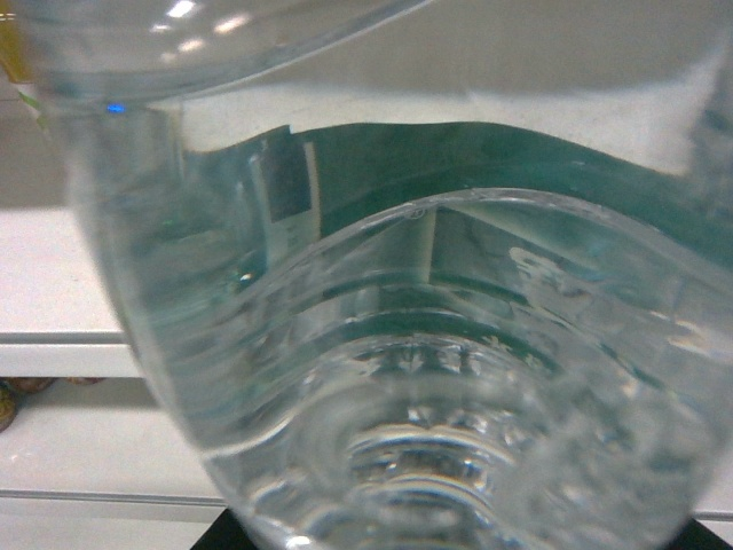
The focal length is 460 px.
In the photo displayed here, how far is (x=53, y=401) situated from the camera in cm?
60.3

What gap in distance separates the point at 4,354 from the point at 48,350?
0.036m

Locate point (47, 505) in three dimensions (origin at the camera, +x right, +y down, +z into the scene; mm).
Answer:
(-371, 250, 513)

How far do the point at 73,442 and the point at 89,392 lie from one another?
73 mm

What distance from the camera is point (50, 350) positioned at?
29.0 centimetres

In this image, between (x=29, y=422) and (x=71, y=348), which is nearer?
(x=71, y=348)

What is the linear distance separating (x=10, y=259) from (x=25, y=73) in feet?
0.491

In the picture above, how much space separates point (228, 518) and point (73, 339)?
0.874 ft

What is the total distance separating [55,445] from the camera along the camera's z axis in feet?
1.828

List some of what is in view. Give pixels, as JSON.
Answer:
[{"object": "clear ribbed water bottle", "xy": [402, 343]}]

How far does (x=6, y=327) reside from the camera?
0.970 ft

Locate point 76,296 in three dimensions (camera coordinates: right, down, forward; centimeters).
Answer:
(-20.4, 0.7, 30.9)

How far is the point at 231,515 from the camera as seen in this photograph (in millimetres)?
81

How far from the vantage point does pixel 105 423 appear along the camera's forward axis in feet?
1.879

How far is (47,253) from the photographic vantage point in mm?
347

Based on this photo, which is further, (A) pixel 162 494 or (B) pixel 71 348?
(A) pixel 162 494

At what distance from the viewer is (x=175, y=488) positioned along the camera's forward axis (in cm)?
50.5
